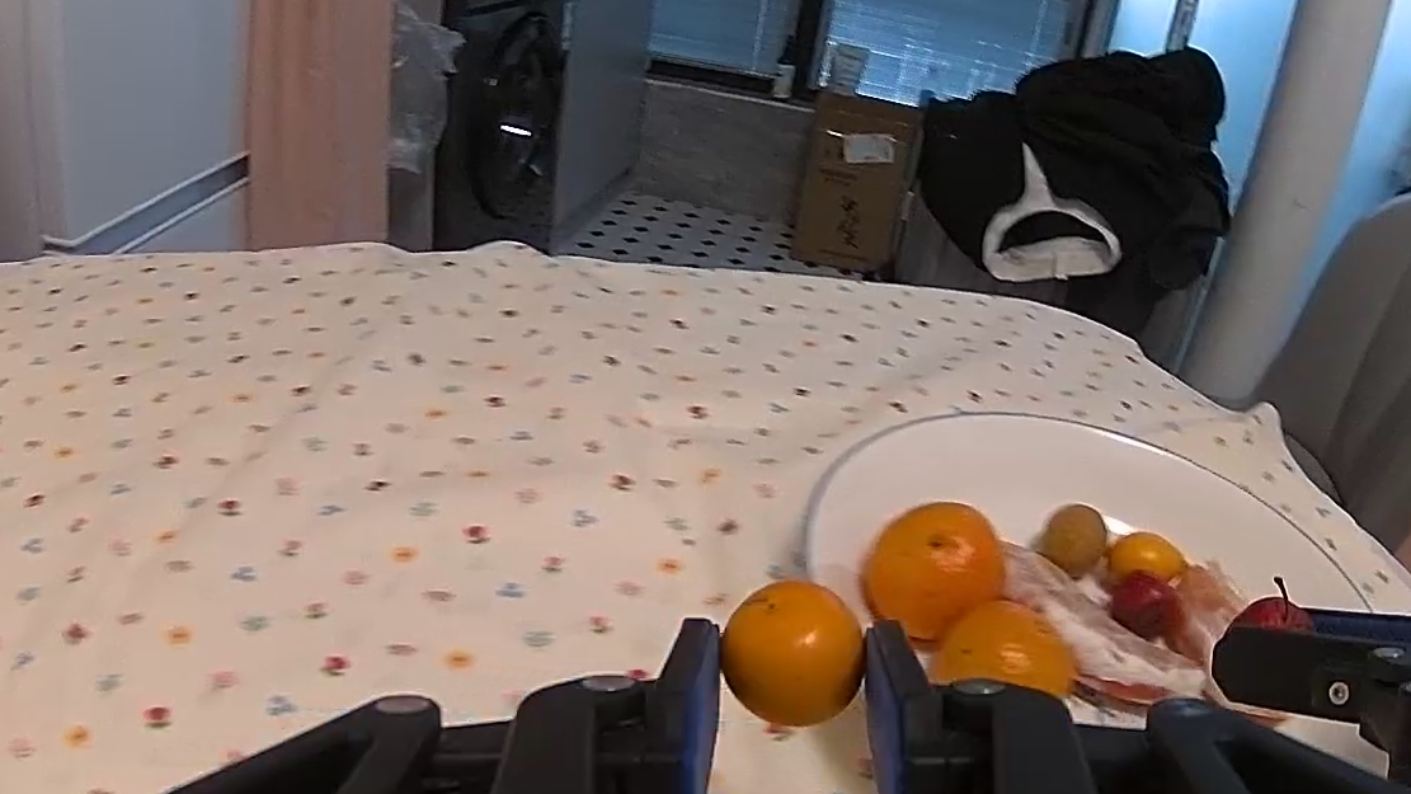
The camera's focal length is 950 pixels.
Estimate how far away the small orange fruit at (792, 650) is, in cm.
15.1
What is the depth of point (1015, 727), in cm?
9.4
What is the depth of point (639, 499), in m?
0.331
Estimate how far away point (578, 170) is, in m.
2.322
